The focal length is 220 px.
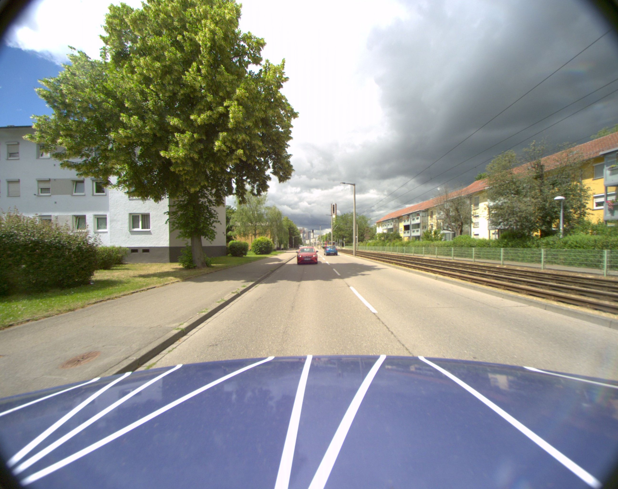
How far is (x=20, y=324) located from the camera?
13.6 feet

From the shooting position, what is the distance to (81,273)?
6.92m

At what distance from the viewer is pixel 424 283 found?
350 inches

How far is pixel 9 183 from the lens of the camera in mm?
15471

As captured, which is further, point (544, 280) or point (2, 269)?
point (544, 280)

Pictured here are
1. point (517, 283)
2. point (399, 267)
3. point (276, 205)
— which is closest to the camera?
point (517, 283)

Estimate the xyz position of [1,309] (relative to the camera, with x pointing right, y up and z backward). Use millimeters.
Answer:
(-7174, -1452, -5034)

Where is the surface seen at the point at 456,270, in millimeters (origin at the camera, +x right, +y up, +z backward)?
(9507, -1505, -14089)

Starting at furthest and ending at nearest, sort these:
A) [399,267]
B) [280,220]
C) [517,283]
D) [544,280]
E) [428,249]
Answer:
1. [280,220]
2. [428,249]
3. [399,267]
4. [544,280]
5. [517,283]

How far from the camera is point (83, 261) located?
692 cm

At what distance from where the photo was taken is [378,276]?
36.8 ft

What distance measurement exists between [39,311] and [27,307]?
33.9 inches

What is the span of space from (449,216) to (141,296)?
1148 inches

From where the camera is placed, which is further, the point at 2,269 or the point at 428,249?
the point at 428,249

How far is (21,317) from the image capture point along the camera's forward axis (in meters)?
4.50

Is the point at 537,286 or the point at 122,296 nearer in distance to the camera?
the point at 122,296

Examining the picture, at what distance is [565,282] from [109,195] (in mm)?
26027

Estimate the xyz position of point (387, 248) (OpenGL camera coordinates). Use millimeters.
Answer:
(12943, -314, -36165)

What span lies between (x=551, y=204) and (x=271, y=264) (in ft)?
64.0

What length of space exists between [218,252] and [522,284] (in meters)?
22.4

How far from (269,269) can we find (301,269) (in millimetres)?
2220

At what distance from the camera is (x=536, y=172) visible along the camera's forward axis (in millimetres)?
14885

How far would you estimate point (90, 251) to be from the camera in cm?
731
